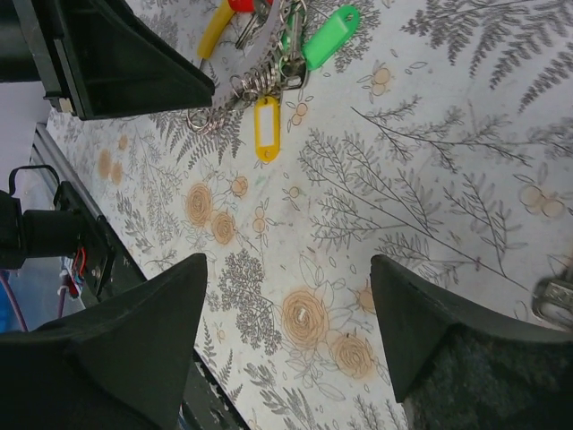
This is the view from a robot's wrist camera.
Q: If the key near x=255, y=18 got shoved away from the green tag near x=343, y=22, would it move to the right from the camera's view?
[1] yes
[2] no
A: 2
Q: To widen the gap between the green tag near x=343, y=22 and the key near x=255, y=18 by nudging only the key near x=255, y=18, which side of the key near x=255, y=18 do you touch, right or left, in the camera's view?
[1] left
[2] right
A: 2
